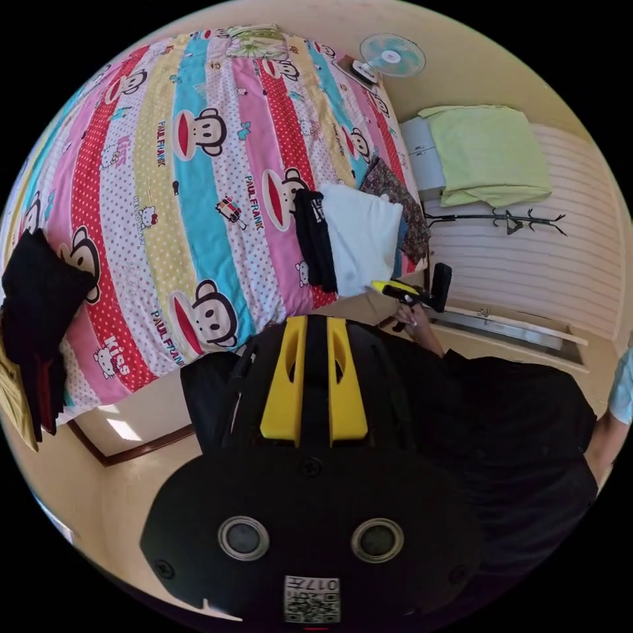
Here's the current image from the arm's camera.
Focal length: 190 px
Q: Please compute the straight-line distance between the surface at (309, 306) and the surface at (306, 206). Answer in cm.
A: About 30.0 centimeters
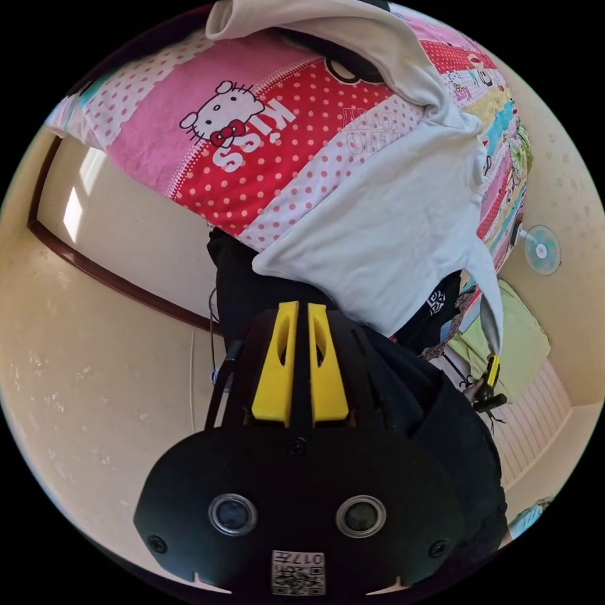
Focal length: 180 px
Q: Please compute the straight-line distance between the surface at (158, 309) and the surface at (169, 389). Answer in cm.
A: About 46.6 centimeters
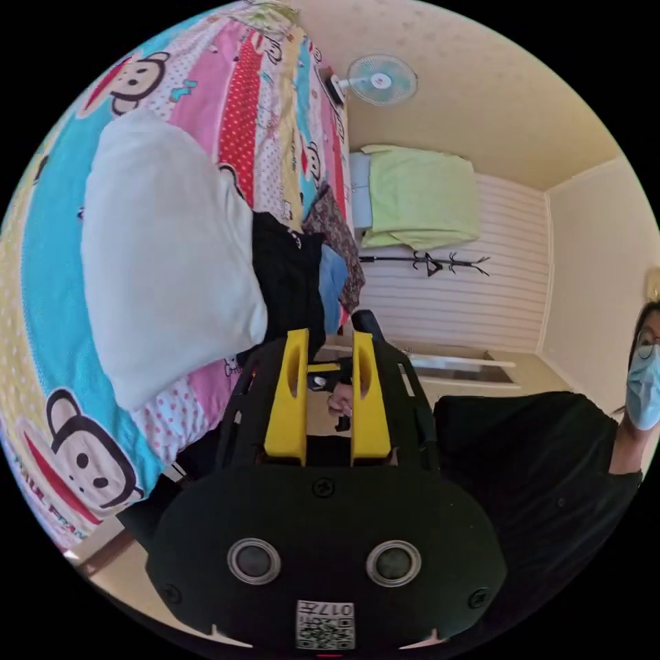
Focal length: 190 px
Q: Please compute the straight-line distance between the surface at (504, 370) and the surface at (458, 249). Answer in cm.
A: About 130.0 centimeters
